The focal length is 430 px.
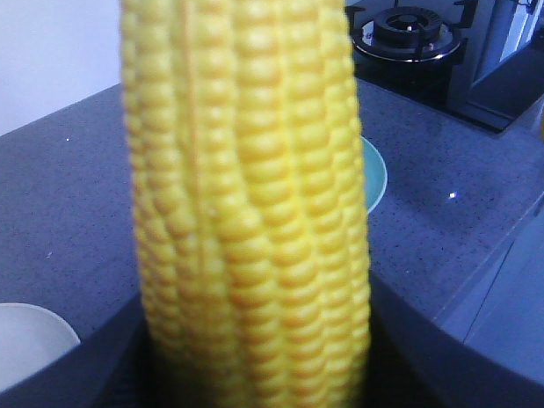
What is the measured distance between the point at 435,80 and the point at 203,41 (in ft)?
2.391

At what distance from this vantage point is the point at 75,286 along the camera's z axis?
0.451 m

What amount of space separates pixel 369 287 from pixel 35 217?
527 millimetres

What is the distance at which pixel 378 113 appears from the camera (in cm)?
66.7

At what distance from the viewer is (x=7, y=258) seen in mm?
483

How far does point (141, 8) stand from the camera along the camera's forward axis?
0.068m

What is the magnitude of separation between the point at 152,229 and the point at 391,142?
23.09 inches

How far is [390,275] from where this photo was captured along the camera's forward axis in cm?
46.4

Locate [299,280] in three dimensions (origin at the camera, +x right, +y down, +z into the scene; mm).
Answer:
(5, 13, 77)

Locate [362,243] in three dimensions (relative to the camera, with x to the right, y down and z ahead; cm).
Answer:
(1.8, 0.8, 8.8)

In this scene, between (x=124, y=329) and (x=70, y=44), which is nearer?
(x=124, y=329)

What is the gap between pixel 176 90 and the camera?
69mm

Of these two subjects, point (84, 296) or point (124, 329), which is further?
point (84, 296)

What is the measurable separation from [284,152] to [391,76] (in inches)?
28.36

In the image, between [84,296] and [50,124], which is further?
[50,124]

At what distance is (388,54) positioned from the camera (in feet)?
2.460

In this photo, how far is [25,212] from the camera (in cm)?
53.0
